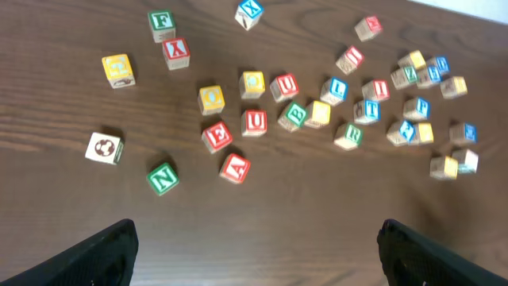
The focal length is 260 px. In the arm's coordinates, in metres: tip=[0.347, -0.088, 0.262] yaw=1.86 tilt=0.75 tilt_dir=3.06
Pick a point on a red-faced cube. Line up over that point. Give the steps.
Red-faced cube: pixel (255, 126)
Going straight down, the gripper lands at: (189, 211)
Error right in the image ≈ 0.080 m
Error up in the image ≈ 0.117 m
Image right, in the arm's axes = (cos(yaw), sin(yaw)) = (cos(1.86), sin(1.86)) = (-0.285, 0.958)
Image up, in the arm's axes = (-sin(yaw), cos(yaw)) = (-0.958, -0.285)
Move = error right × image right + error up × image up = 0.080 × (-0.285, 0.958) + 0.117 × (-0.958, -0.285) = (-0.135, 0.043) m
Target = tip + move = (0.347, -0.088) + (-0.135, 0.043) = (0.212, -0.045) m
Distance to move = √((-0.135)² + 0.043²) = 0.142 m
Already lined up (within 0.02 m)? 0.142 ≥ 0.02, so no
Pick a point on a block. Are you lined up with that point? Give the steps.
Block: pixel (115, 63)
Going straight down, the gripper lands at: (189, 211)
Error right in the image ≈ -0.107 m
Error up in the image ≈ 0.182 m
Image right, in the arm's axes = (cos(yaw), sin(yaw)) = (cos(1.86), sin(1.86)) = (-0.285, 0.958)
Image up, in the arm's axes = (-sin(yaw), cos(yaw)) = (-0.958, -0.285)
Move = error right × image right + error up × image up = -0.107 × (-0.285, 0.958) + 0.182 × (-0.958, -0.285) = (-0.144, -0.154) m
Target = tip + move = (0.347, -0.088) + (-0.144, -0.154) = (0.203, -0.242) m
Distance to move = √((-0.144)² + (-0.154)²) = 0.211 m
Lined up (within 0.02 m)? 0.211 ≥ 0.02, so no
